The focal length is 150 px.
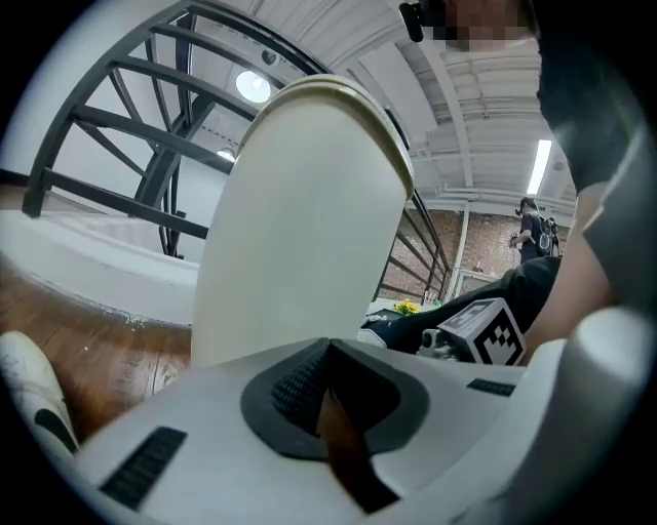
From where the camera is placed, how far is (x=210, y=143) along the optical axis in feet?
11.30

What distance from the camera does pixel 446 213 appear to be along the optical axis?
392.8 cm

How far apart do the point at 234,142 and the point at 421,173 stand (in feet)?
19.34

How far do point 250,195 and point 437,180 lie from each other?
5.05 m

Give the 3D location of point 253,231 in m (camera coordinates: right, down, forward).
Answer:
(-0.058, -0.022, 0.110)

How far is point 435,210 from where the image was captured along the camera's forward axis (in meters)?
4.16

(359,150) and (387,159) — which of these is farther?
(387,159)

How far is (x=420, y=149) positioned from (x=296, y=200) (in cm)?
420.2

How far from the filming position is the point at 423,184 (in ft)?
12.86

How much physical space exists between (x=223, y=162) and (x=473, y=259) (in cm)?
499.3

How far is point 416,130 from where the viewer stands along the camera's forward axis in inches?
85.96

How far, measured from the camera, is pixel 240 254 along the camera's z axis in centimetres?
11.0

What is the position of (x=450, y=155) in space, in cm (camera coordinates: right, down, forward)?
(274.5, -239.4, 257.2)

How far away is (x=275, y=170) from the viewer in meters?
0.11

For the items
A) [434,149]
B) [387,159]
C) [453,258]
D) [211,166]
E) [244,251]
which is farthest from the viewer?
[453,258]

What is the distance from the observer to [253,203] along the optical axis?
110mm

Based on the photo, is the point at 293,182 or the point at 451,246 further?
the point at 451,246

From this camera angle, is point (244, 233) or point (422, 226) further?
point (422, 226)

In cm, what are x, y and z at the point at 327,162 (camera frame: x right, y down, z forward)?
(-0.1, -8.3, 11.8)

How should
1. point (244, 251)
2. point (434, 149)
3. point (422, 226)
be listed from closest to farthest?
point (244, 251), point (434, 149), point (422, 226)

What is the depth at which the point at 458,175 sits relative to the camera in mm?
3063

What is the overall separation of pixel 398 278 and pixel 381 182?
4.87m

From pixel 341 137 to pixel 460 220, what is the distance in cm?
525.4
